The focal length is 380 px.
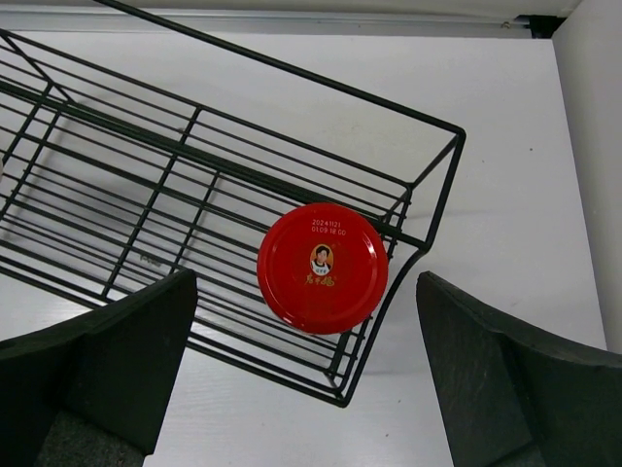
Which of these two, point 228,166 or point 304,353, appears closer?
point 228,166

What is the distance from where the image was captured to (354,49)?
528 mm

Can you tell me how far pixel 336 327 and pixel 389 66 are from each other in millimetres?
445

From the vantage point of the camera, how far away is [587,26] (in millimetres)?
512

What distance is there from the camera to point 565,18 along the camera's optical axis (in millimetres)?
558

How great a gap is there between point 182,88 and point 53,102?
29.2 cm

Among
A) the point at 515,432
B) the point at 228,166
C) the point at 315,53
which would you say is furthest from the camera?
the point at 315,53

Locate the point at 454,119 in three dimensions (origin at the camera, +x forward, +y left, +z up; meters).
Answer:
(0.514, -0.182, 0.151)

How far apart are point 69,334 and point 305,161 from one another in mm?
422

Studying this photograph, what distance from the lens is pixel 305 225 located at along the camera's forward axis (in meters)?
0.194

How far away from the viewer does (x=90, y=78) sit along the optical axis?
1.629ft

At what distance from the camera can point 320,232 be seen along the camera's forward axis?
0.193m

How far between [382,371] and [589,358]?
40.6cm

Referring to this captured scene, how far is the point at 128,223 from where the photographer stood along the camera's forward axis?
18.11 inches

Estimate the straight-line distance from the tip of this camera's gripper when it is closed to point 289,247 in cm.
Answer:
4.4

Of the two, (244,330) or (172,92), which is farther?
(172,92)

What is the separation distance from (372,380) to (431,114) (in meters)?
0.351

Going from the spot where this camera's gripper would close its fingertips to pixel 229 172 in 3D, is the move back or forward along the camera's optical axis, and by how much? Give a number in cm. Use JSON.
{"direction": "forward", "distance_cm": 8.2}

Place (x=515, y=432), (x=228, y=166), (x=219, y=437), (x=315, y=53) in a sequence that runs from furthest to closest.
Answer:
(x=315, y=53) → (x=219, y=437) → (x=228, y=166) → (x=515, y=432)

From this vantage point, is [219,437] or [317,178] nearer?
[219,437]

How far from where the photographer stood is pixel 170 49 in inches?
20.18

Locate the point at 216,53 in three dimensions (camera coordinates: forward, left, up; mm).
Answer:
(515, 140, 241)

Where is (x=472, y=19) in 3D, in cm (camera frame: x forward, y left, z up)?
(56.3, -22.8, 31.4)

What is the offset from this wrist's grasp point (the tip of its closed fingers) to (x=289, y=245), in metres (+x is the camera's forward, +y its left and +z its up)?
(0.042, 0.009, 0.012)

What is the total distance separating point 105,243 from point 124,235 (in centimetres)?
2.4

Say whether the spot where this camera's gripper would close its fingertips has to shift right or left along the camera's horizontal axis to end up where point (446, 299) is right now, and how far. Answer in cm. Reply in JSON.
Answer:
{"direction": "right", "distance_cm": 4.3}

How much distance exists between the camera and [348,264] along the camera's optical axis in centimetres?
19.1
